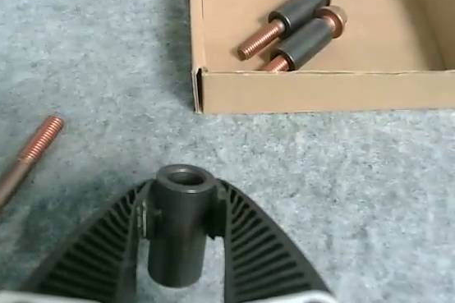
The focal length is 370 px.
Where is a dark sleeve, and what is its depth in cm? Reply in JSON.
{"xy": [179, 226], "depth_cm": 11.7}
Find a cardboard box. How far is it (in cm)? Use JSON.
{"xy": [324, 89], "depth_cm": 17.9}
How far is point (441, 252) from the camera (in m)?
0.16
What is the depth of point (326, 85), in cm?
17.6
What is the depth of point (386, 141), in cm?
19.0
